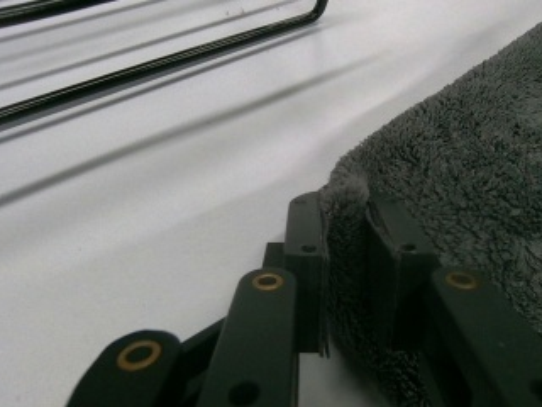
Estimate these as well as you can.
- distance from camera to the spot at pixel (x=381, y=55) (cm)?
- Close to 15 cm.
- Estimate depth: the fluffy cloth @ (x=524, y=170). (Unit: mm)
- 98 mm from the camera.
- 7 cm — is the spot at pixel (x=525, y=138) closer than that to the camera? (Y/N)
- N
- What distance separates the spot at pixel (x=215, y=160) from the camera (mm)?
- It's roughly 123 mm from the lens.
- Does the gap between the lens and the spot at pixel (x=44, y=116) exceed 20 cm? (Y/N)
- N
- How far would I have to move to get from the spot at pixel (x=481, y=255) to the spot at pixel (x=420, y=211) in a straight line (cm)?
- It comes to 2 cm.
